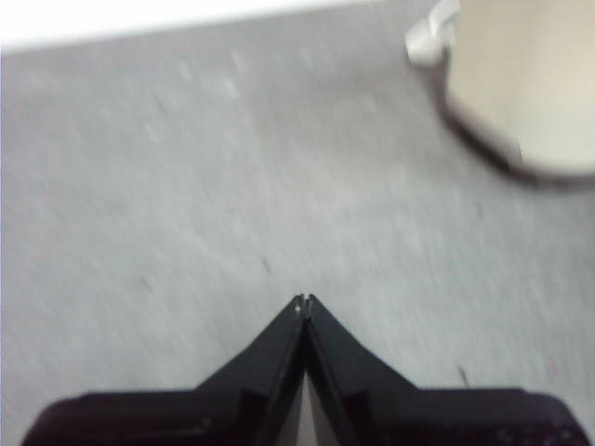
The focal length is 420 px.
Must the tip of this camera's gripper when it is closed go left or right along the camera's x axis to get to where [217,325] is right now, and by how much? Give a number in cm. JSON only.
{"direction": "left", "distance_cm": 4.8}

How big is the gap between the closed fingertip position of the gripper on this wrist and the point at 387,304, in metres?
0.120

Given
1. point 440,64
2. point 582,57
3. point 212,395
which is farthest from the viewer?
point 440,64

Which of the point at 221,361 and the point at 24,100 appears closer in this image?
the point at 221,361

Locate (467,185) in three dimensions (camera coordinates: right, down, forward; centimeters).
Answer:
(11.8, -2.8, 30.6)

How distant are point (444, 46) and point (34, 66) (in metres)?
0.506

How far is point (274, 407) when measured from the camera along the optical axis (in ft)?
0.258

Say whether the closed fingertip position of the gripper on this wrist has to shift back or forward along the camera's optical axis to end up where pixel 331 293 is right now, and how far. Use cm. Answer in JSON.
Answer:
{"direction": "forward", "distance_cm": 11.8}

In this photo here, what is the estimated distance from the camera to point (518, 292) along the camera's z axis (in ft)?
0.767

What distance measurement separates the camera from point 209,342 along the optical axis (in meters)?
0.222

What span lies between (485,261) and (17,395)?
0.259m

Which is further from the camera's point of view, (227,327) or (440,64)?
(440,64)

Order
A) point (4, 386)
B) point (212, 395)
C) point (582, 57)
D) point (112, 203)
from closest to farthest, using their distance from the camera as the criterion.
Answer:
point (212, 395)
point (4, 386)
point (582, 57)
point (112, 203)

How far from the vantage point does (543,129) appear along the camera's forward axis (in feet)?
0.871

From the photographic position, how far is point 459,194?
0.299m

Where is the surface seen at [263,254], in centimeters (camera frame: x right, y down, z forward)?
(-2.6, 1.9, 26.8)

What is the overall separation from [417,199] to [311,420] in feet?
0.558

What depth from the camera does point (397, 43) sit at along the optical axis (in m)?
0.523

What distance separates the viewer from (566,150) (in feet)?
0.871

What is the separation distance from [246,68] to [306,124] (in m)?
0.156

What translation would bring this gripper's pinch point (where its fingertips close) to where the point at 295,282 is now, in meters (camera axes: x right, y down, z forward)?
(-0.006, 0.005, 0.126)

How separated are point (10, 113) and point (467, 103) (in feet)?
1.477

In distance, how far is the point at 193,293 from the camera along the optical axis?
24.7cm

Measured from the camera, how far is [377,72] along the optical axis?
46.1cm

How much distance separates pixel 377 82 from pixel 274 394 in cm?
41.7

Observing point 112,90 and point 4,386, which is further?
point 112,90

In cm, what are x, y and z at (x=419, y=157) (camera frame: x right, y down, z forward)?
(9.2, -5.3, 33.7)
